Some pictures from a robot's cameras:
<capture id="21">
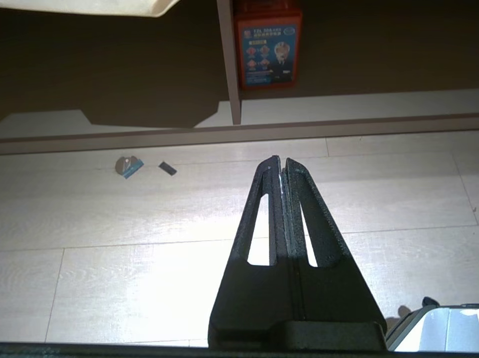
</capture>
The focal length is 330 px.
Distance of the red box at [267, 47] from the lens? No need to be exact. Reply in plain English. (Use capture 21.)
27 inches from the camera.
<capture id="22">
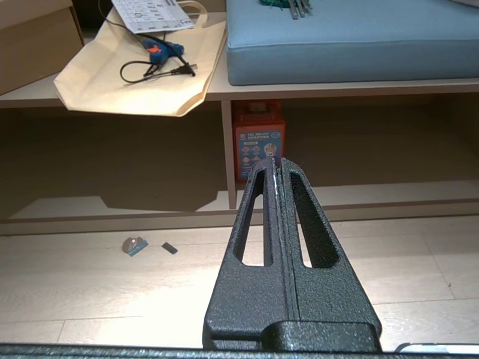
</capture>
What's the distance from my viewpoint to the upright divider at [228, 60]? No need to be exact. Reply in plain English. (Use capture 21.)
About 23 inches.
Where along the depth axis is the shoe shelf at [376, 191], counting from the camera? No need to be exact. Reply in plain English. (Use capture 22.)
It's 36 inches away.
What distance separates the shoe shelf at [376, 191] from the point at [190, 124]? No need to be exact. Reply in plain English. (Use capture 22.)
Estimated: 26 inches.
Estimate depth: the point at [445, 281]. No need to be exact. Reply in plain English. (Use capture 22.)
Somewhere near 31 inches.
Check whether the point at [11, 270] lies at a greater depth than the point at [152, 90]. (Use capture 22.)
Yes.
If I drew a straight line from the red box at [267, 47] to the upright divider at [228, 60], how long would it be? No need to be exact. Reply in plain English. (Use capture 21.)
It comes to 6 inches.
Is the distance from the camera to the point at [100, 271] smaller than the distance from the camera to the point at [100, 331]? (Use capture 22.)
No.
